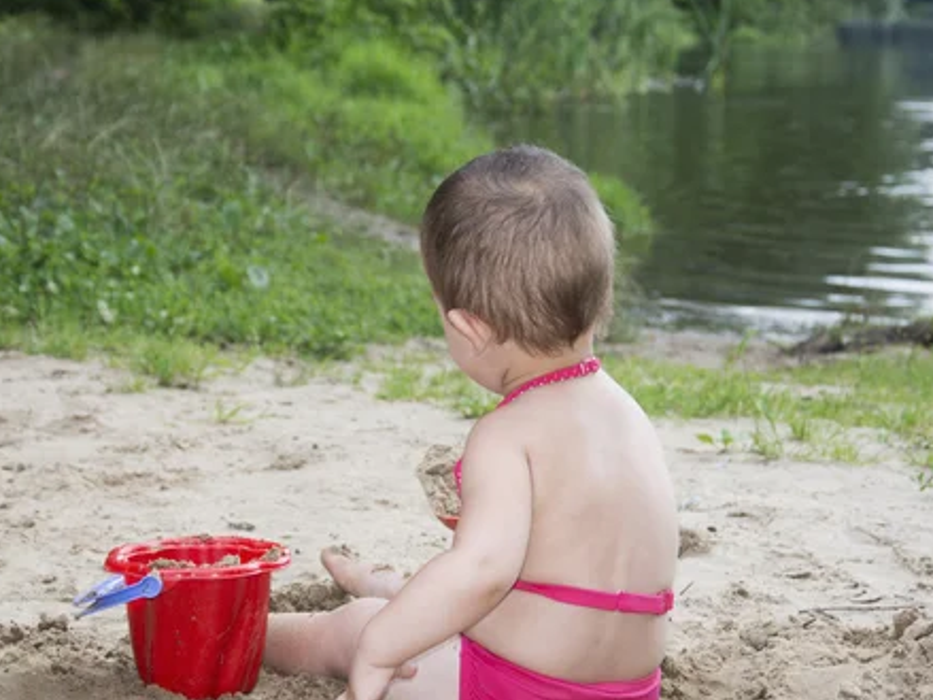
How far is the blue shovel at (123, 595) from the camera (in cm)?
296.7
